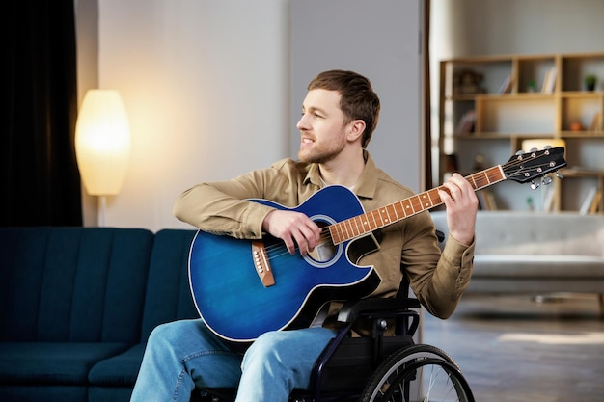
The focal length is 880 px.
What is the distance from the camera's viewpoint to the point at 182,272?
3.06 meters

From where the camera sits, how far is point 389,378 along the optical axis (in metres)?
2.06

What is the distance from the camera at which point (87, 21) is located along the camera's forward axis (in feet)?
12.5

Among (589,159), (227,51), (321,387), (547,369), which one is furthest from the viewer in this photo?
(589,159)

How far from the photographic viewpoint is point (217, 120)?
3592 millimetres

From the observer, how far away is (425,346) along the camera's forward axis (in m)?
2.03

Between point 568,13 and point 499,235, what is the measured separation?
2808 mm

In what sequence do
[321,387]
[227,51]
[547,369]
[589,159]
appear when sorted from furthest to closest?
[589,159] → [547,369] → [227,51] → [321,387]

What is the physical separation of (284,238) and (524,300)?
585 centimetres

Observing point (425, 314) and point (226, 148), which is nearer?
point (226, 148)

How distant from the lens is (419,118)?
342 centimetres

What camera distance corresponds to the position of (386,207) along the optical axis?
6.81 feet

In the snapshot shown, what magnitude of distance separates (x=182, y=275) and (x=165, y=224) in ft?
2.16

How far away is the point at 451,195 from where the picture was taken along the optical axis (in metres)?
2.02

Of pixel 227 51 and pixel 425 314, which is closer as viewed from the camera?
pixel 227 51

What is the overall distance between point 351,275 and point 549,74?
272 inches

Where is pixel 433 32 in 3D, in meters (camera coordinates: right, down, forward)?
(1.30, -1.67, 8.69)

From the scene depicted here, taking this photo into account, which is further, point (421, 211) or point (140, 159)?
point (140, 159)

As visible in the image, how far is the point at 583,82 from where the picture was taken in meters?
8.46

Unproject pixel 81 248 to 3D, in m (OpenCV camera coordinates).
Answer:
(-0.80, 0.17, 3.18)

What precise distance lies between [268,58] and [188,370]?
177 centimetres

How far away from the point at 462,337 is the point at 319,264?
3653mm

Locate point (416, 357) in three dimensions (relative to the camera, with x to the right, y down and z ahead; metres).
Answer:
(0.26, 0.36, 2.01)
